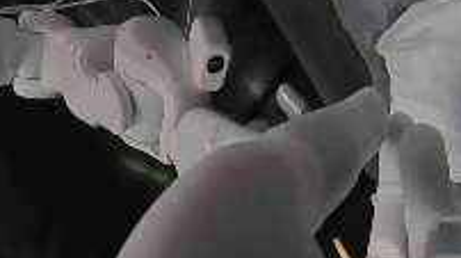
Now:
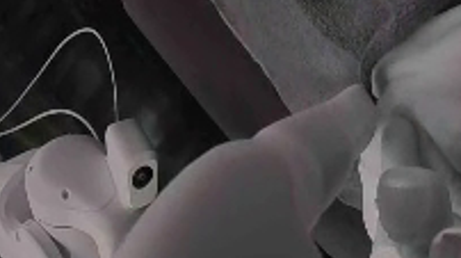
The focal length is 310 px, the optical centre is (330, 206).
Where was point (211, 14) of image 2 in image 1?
out of view
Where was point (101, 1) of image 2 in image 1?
out of view
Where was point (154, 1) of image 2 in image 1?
out of view
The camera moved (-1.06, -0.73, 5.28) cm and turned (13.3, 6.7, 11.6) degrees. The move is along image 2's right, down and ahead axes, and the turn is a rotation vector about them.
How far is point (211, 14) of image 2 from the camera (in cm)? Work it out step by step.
Match in image 1: out of view, so can't triangulate
Depth by eye ≈ 21.5 cm
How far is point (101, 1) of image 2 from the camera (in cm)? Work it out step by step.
Match in image 1: out of view, so can't triangulate
Depth by eye ≈ 80.2 cm
